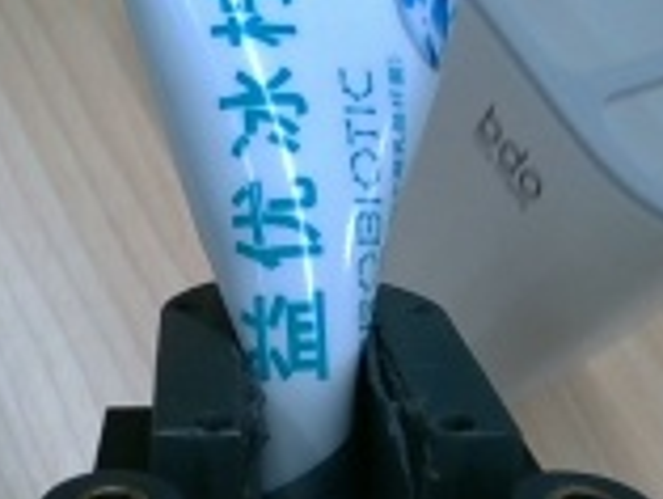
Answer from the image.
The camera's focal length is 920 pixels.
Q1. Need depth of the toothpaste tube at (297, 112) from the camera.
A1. About 8.8cm from the camera.

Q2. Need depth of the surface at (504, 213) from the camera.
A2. About 19.6cm from the camera.

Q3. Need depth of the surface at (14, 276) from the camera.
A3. About 24.9cm from the camera.

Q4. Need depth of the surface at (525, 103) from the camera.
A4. About 18.2cm from the camera.

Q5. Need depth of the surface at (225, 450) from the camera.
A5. About 7.5cm from the camera.

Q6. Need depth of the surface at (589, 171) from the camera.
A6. About 17.5cm from the camera.

